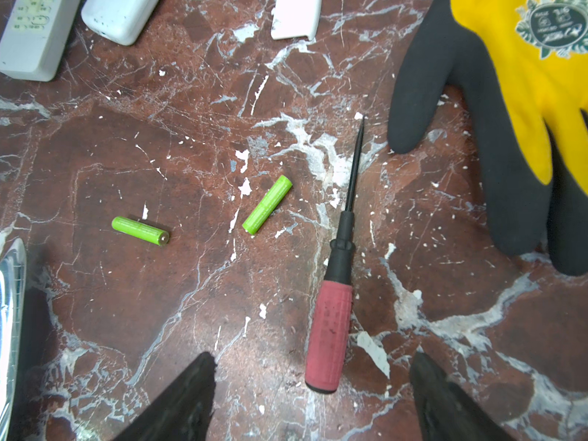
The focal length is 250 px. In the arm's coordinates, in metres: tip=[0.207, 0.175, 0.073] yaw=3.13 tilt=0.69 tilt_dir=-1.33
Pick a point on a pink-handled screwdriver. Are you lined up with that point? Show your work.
Pink-handled screwdriver: pixel (328, 324)
Going straight down, the gripper lands at: (323, 336)
Error right in the picture ~ 0.003 m
Error up in the picture ~ 0.006 m
Picture right, in the arm's axes = (cos(yaw), sin(yaw)) = (cos(3.13), sin(3.13)) = (-1.000, 0.012)
Picture up, in the arm's axes = (-sin(yaw), cos(yaw)) = (-0.012, -1.000)
Move = error right * picture right + error up * picture up = 0.003 * (-1.000, 0.012) + 0.006 * (-0.012, -1.000) = (-0.003, -0.006) m
New position = tip + move = (0.207, 0.175) + (-0.003, -0.006) = (0.204, 0.169) m
Distance to move = sqrt((-0.003)**2 + (-0.006)**2) = 0.007 m
Lined up (within 0.02 m)? 0.007 < 0.02, so yes
